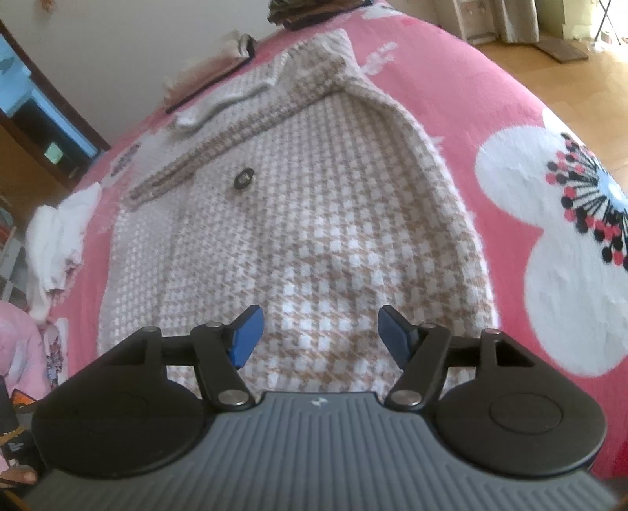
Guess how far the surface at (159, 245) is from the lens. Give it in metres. Looks like 0.325 metres.
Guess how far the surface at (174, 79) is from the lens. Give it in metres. Looks like 0.620 metres.
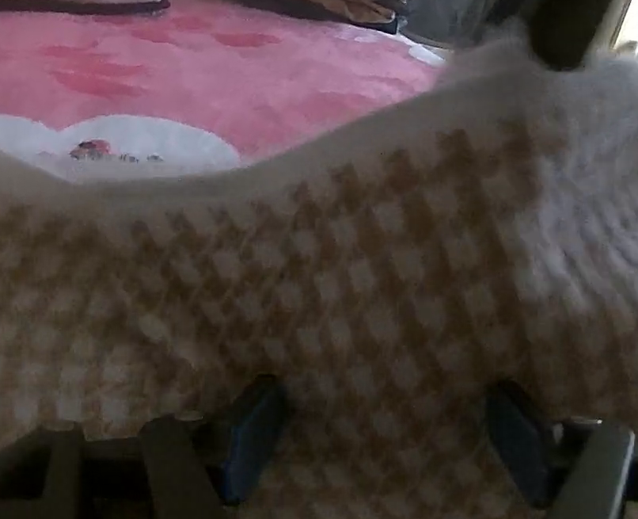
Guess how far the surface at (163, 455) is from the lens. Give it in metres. Looks like 0.087 metres.
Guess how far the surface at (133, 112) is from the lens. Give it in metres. Looks like 0.370 metres.
